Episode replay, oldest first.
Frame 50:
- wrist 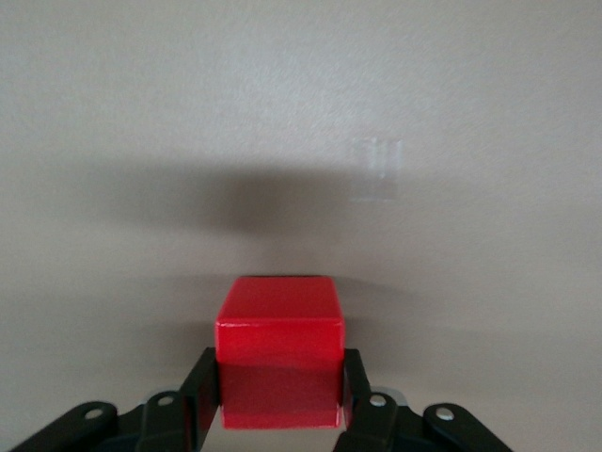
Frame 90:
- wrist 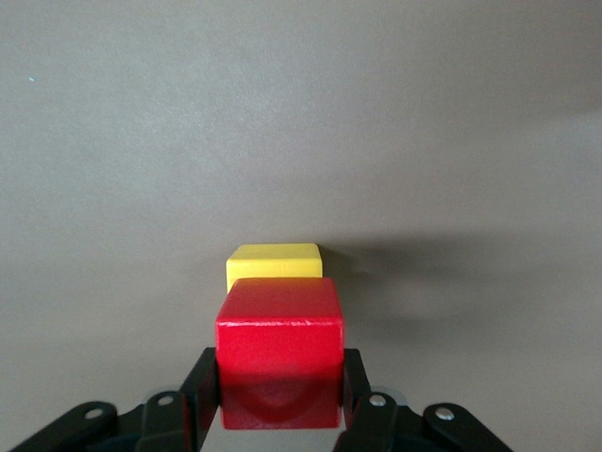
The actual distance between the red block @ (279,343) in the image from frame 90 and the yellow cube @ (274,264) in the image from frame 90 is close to 0.050 meters.
